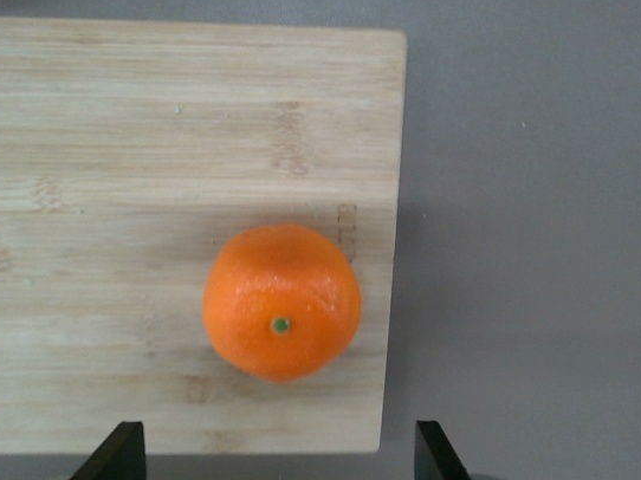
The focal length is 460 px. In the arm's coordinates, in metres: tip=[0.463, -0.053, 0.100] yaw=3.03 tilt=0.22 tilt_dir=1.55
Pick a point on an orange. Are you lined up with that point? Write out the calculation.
Orange: at (280, 311)
Where the gripper would land: (284, 370)
Offset right in the image ≈ 0.000 m
Offset up in the image ≈ 0.029 m
Image right, in the arm's axes = (cos(yaw), sin(yaw)) = (cos(3.03), sin(3.03)) = (-0.994, 0.111)
Image up, in the arm's axes = (-sin(yaw), cos(yaw)) = (-0.111, -0.994)
Move = offset right * image right + offset up * image up = 0.000 * (-0.994, 0.111) + 0.029 * (-0.111, -0.994) = (-0.003, -0.029) m
Goal = tip + move = (0.463, -0.053) + (-0.003, -0.029) = (0.460, -0.082) m
Distance to move = sqrt((-0.003)^2 + (-0.029)^2) = 0.029 m
Lined up (within 0.02 m)? 0.029 >= 0.02, so no
